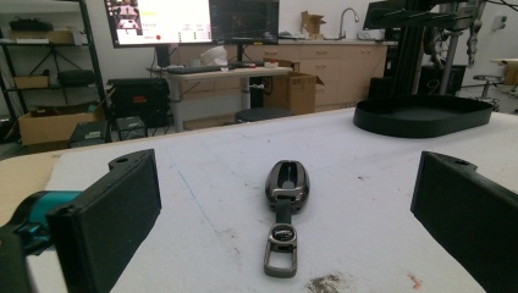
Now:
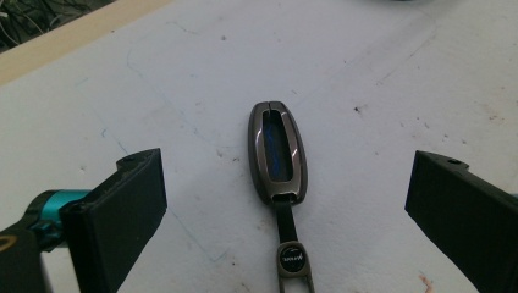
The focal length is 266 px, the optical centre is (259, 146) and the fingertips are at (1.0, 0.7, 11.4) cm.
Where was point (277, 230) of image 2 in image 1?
[275, 221]
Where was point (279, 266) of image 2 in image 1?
[269, 238]
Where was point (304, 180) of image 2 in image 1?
[306, 195]
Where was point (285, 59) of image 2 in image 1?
[309, 151]
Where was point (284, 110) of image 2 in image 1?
[299, 164]
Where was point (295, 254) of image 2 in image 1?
[285, 231]
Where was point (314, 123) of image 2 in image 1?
[323, 179]
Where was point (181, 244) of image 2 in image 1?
[196, 220]
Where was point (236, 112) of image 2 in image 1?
[265, 169]
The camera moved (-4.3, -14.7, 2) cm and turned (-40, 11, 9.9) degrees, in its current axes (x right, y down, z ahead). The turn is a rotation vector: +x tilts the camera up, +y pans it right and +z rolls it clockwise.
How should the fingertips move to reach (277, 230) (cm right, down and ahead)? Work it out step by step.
Same point in image 1: (275, 221)
Lens distortion: small
Without the rotation = (275, 221) rotated by (40, -11, -9.9) degrees = (217, 27)
Disparity in y = 27 - 230 = -203 px
Pixels from centre = 27 - 146 = -119 px
Depth = (focal length * move down - pixels from centre * move ahead) / disparity = (266 * (-14.7) - (-119) * 2) / (-203) = (-3910.2 - (-238)) / (-203) = -3672.2 / (-203) = 18.1 cm
Right of the camera = (x - centre x) * depth / focal length = (277 - 259) * 18.1 / 266 = 1.2 cm
Down from the camera = (y - centre y) * depth / focal length = (230 - 146) * 18.1 / 266 = 5.7 cm
Offset = (right, down, depth) - fingertips = (1.2, 5.7, 18.1) - (1.0, 0.7, 11.4) = (0.2, 5.0, 6.7) cm
If I closed now, would that point be between the fingertips? no
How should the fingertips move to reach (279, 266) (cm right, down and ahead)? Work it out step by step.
Same point in image 1: (269, 238)
Lens distortion: small
Without the rotation = (269, 238) rotated by (40, -11, -9.9) degrees = (215, 46)
Disparity in y = 46 - 266 = -220 px
Pixels from centre = 46 - 146 = -100 px
Depth = (focal length * move down - pixels from centre * move ahead) / disparity = (266 * (-14.7) - (-100) * 2) / (-220) = (-3910.2 - (-200)) / (-220) = -3710.2 / (-220) = 16.9 cm
Right of the camera = (x - centre x) * depth / focal length = (279 - 259) * 16.9 / 266 = 1.3 cm
Down from the camera = (y - centre y) * depth / focal length = (266 - 146) * 16.9 / 266 = 7.6 cm
Offset = (right, down, depth) - fingertips = (1.3, 7.6, 16.9) - (1.0, 0.7, 11.4) = (0.3, 6.9, 5.5) cm
If I closed now, would that point be between the fingertips? no
